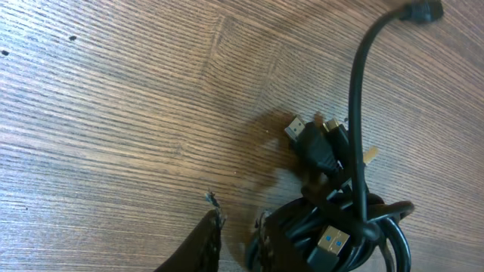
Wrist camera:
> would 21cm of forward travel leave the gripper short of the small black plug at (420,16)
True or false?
False.
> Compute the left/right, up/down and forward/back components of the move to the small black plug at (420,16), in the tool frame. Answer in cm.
12.4cm to the right, 7.3cm up and 11.8cm forward.
